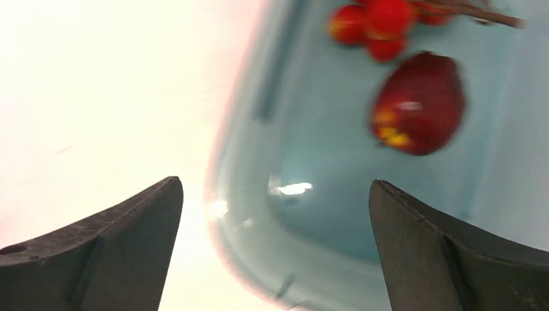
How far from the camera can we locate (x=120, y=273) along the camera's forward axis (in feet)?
0.31

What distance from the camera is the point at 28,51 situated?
36.3cm

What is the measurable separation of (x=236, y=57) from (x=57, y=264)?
30.5 cm

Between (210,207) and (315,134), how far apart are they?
11.9cm

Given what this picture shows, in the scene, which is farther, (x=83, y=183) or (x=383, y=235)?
(x=83, y=183)

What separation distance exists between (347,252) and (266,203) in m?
0.09

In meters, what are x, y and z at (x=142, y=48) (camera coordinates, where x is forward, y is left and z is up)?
(0.356, 0.133, 0.108)

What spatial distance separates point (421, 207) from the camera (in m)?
0.11

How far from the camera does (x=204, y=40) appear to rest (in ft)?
1.16

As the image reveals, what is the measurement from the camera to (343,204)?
0.33m

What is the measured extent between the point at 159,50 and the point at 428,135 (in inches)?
10.42

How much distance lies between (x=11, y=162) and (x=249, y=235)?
0.25 meters

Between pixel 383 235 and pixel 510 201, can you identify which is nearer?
pixel 383 235

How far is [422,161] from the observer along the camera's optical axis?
327 millimetres

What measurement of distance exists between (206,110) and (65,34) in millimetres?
170

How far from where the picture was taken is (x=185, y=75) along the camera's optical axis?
350 mm

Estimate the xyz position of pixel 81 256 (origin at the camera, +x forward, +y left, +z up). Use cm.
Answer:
(7.5, 4.0, -2.1)

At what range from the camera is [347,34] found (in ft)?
1.00

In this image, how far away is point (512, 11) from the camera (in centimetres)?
33.2

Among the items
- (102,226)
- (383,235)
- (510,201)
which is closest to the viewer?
(102,226)

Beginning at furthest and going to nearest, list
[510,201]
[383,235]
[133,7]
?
[133,7] → [510,201] → [383,235]

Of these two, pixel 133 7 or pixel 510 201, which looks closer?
pixel 510 201

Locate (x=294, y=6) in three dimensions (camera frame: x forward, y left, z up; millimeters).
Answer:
(313, -18, 134)
